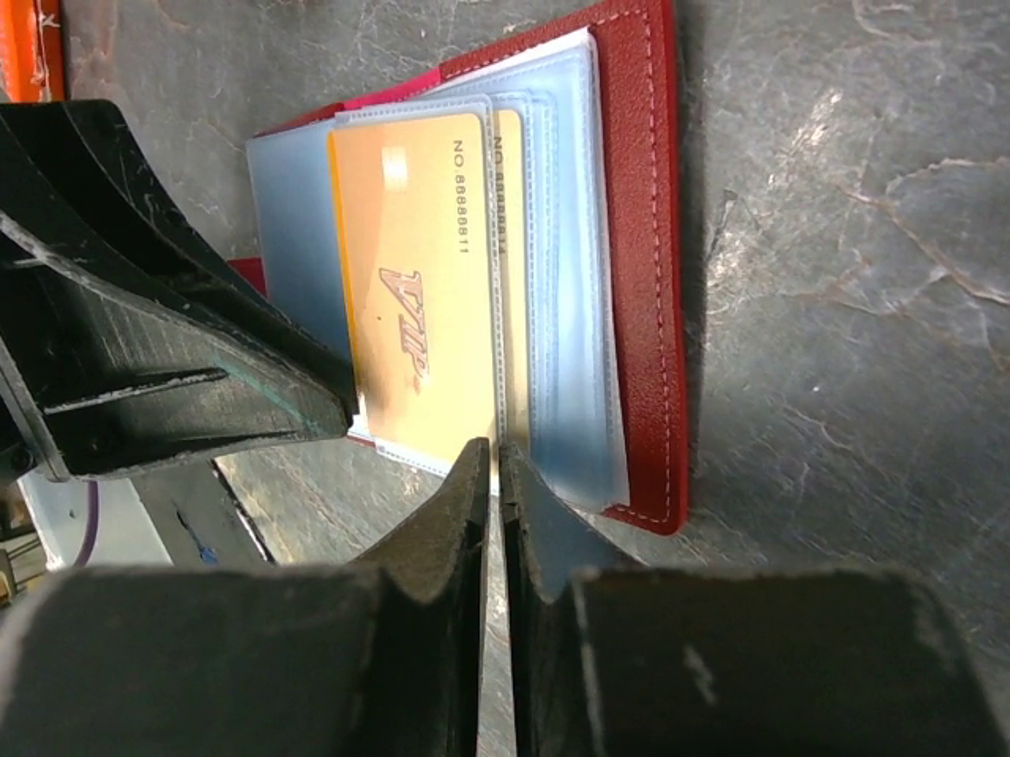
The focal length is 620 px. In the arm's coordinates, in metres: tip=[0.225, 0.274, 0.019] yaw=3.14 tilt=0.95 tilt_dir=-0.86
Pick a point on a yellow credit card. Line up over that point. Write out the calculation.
Yellow credit card: pixel (407, 177)
Where the gripper would land: (525, 441)
Offset right in the picture ~ -0.022 m
Offset up in the picture ~ 0.065 m
Picture right, in the arm's axes = (cos(yaw), sin(yaw)) = (cos(3.14), sin(3.14)) = (-1.000, 0.002)
Picture up, in the arm's axes = (-sin(yaw), cos(yaw)) = (-0.002, -1.000)
Move = offset right * picture right + offset up * picture up = -0.022 * (-1.000, 0.002) + 0.065 * (-0.002, -1.000) = (0.022, -0.065) m
New position = tip + move = (0.225, 0.274) + (0.022, -0.065) = (0.247, 0.209) m
Distance to move = sqrt(0.022**2 + (-0.065)**2) = 0.069 m
Lined up already (within 0.02 m)? 0.069 >= 0.02, so no
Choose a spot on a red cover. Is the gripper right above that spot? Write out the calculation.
Red cover: pixel (633, 30)
Where the gripper would land: (525, 441)
Offset right in the picture ~ 0.035 m
Offset up in the picture ~ 0.086 m
Picture right, in the arm's axes = (cos(yaw), sin(yaw)) = (cos(3.14), sin(3.14)) = (-1.000, 0.002)
Picture up, in the arm's axes = (-sin(yaw), cos(yaw)) = (-0.002, -1.000)
Move = offset right * picture right + offset up * picture up = 0.035 * (-1.000, 0.002) + 0.086 * (-0.002, -1.000) = (-0.035, -0.086) m
New position = tip + move = (0.225, 0.274) + (-0.035, -0.086) = (0.190, 0.188) m
Distance to move = sqrt((-0.035)**2 + (-0.086)**2) = 0.093 m
Lined up (within 0.02 m)? 0.093 >= 0.02, so no
